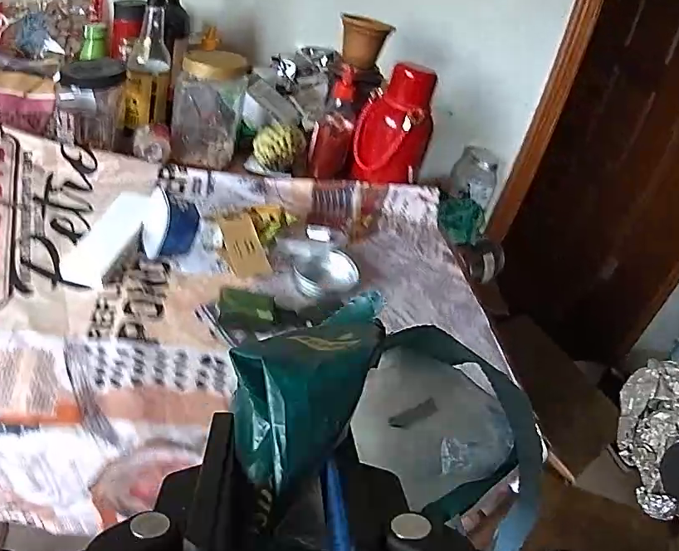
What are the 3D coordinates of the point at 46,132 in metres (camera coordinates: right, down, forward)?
(-0.398, -0.204, 0.601)

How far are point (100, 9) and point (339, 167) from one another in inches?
21.17

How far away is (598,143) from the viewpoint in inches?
68.91

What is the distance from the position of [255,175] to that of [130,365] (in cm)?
38.9

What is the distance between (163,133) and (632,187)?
5.412ft

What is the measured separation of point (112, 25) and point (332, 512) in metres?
0.851

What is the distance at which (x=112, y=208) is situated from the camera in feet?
1.789

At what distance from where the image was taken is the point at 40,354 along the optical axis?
387 millimetres

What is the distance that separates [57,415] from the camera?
348 mm

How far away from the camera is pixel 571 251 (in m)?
1.941

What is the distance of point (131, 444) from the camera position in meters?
0.351

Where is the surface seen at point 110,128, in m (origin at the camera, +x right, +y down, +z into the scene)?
(-0.298, -0.200, 0.609)

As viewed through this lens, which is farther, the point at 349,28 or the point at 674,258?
the point at 674,258

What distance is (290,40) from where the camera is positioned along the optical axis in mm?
896

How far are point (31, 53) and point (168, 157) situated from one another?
0.407m

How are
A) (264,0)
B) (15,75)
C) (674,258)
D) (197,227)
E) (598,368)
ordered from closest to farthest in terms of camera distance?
1. (197,227)
2. (15,75)
3. (264,0)
4. (674,258)
5. (598,368)

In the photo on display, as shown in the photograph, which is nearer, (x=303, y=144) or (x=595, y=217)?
(x=303, y=144)

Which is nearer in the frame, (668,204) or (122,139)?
(122,139)

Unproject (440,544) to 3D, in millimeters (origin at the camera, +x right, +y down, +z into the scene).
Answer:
(17, 42, 72)

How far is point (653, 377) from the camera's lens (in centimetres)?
14.5

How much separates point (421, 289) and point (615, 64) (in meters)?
1.611

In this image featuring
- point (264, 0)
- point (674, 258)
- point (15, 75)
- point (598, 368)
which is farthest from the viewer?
point (598, 368)

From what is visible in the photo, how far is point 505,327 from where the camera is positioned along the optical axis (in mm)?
1038
